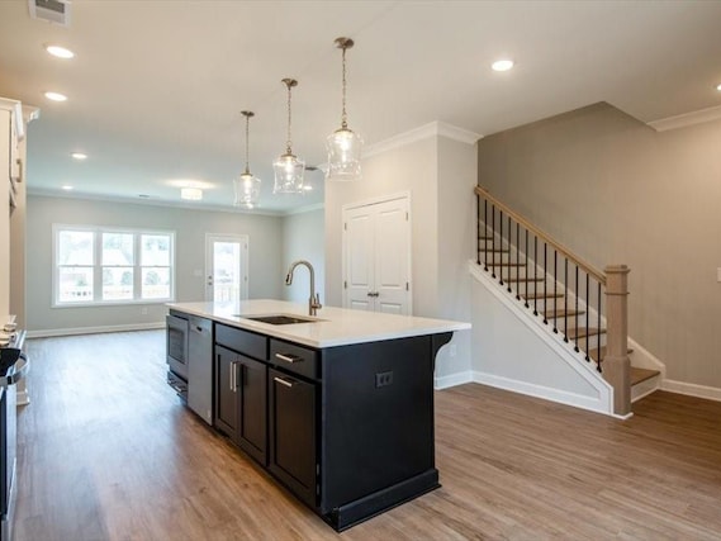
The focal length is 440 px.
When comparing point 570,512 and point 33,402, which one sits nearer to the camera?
point 570,512

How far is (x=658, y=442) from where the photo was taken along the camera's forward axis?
294 cm

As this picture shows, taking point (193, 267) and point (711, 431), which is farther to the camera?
point (193, 267)

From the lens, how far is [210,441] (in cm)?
307

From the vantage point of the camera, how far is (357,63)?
3.13 m

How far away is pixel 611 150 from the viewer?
4599 millimetres

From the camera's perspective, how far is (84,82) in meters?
3.53

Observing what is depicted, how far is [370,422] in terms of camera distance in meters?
2.15

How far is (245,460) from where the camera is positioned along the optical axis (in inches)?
108

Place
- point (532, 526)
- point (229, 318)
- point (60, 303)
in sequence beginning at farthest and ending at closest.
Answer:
point (60, 303)
point (229, 318)
point (532, 526)

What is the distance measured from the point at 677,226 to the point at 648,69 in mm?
1743

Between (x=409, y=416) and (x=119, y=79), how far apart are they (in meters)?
3.28

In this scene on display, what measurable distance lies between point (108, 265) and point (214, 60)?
6.77m

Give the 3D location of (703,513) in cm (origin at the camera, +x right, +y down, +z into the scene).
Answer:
(166, 117, 208)

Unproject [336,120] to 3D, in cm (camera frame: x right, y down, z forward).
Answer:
(-23, -146, 433)

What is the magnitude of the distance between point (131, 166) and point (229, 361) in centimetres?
461

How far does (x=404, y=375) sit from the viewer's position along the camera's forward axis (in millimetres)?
2272

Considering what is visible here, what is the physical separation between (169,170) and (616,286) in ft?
19.3

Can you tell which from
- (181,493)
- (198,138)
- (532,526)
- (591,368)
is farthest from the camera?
(198,138)

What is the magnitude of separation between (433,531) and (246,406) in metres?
1.27

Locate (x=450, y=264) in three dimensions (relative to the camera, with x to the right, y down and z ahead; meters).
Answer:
(0.91, -0.06, 4.44)

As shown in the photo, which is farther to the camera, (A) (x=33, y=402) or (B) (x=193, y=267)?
(B) (x=193, y=267)

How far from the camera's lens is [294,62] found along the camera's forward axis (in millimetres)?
3126
